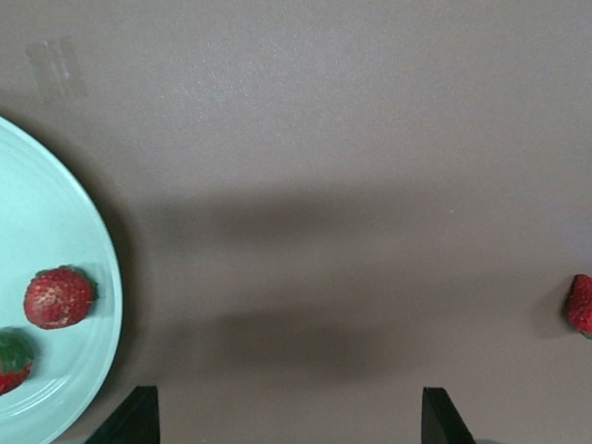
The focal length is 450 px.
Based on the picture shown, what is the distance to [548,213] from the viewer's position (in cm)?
25.6

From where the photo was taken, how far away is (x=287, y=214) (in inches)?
9.73

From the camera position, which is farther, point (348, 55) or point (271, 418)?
point (271, 418)

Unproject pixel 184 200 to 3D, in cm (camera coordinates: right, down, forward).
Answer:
(-6.0, -1.1, 24.3)

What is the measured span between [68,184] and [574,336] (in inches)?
11.92

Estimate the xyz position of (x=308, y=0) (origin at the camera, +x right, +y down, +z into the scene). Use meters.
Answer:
(0.007, -0.114, 0.229)

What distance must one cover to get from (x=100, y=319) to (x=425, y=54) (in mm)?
224

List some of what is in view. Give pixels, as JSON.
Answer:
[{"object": "plate", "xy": [30, 333]}]

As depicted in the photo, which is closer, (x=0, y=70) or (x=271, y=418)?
(x=0, y=70)

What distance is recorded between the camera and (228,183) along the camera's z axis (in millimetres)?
243

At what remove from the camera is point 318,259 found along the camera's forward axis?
0.252m

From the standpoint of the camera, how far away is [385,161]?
0.805 ft

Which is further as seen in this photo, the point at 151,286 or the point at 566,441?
the point at 566,441

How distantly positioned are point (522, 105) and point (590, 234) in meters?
0.091

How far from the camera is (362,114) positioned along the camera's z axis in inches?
9.47

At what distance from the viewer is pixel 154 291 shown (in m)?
0.250

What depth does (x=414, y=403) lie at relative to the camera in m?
0.270

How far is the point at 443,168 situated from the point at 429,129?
23mm
